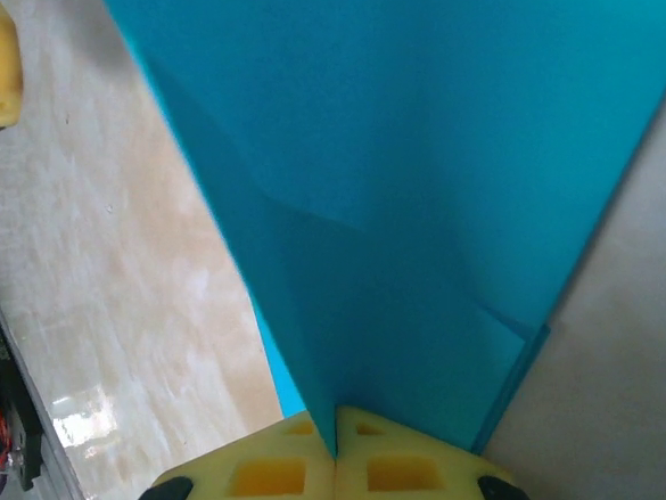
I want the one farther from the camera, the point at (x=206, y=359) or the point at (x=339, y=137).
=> the point at (x=206, y=359)
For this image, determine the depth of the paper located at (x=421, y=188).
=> 2.7 inches
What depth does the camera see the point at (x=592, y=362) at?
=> 2.4 inches
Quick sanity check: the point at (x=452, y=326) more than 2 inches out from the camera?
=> yes
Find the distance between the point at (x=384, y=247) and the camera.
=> 2.9 inches
